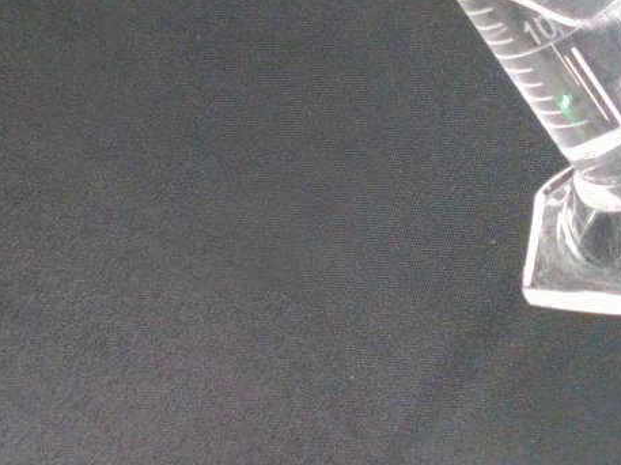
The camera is 0.27 m above the work surface.
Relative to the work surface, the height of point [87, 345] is 0.00 m.
